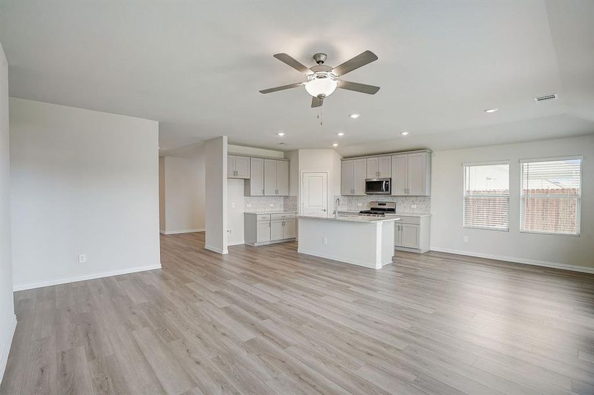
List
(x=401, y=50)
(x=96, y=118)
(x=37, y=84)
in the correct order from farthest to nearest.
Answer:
1. (x=96, y=118)
2. (x=37, y=84)
3. (x=401, y=50)

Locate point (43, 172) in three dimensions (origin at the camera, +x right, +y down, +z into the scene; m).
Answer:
(-3.67, -0.36, 4.03)

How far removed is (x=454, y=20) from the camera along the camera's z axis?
2.04 m

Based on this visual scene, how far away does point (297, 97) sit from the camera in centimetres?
373

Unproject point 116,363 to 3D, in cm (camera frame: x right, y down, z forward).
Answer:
(-147, 135, 227)

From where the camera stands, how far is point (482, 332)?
2.79m

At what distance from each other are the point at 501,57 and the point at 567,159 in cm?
419

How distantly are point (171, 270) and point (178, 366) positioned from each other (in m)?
3.02

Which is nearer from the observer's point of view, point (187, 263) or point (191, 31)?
point (191, 31)

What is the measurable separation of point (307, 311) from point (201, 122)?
12.2 ft

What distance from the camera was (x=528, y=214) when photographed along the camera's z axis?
18.5ft

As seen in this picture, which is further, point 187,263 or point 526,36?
point 187,263

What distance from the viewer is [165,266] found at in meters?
5.23

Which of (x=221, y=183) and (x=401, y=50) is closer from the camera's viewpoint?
(x=401, y=50)

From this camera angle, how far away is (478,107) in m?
4.08

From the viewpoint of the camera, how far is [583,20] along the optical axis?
187cm

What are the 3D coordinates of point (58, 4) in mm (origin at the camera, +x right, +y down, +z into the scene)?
(-1648, -1330, 1924)

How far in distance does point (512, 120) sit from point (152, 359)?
6073 mm

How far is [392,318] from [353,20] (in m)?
2.91

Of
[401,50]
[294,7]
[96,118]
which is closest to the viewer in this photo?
[294,7]

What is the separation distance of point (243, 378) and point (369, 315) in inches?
64.0

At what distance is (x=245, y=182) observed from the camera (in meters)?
7.74

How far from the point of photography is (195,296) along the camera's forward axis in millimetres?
3729
